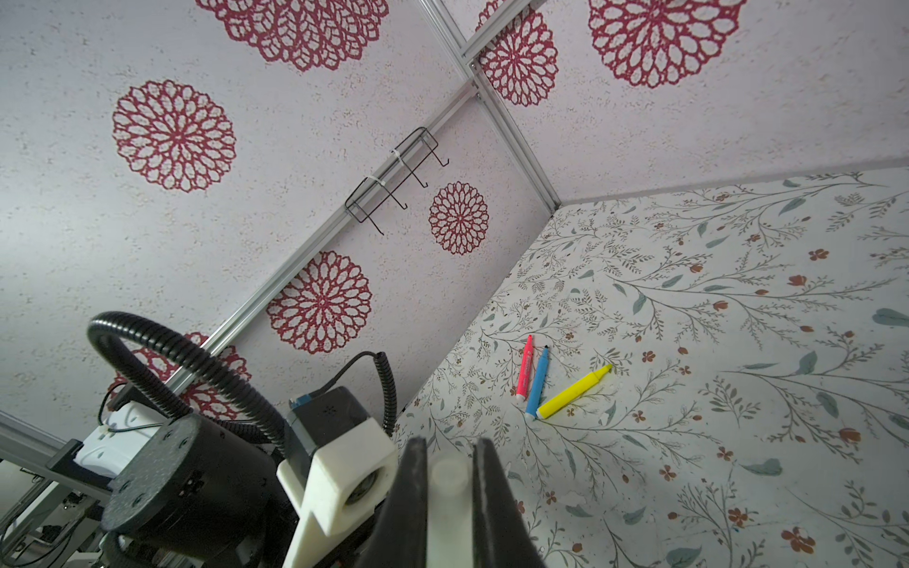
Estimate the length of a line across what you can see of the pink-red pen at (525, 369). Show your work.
True span ≈ 11.7 cm
Edges: (519, 402), (532, 336)
Apparent span = √((532 − 519)² + (402 − 336)²) = 67 px
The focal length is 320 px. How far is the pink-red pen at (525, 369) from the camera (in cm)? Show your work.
Distance from the camera = focal length × true span ÷ apparent span = 320 × 11.7 ÷ 67 = 55.9 cm
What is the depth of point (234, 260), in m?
0.601
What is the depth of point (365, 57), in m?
0.668
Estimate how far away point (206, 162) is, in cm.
56.7
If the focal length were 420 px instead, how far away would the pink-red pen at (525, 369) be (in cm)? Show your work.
Distance from the camera = focal length × true span ÷ apparent span = 420 × 11.7 ÷ 67 = 73.3 cm
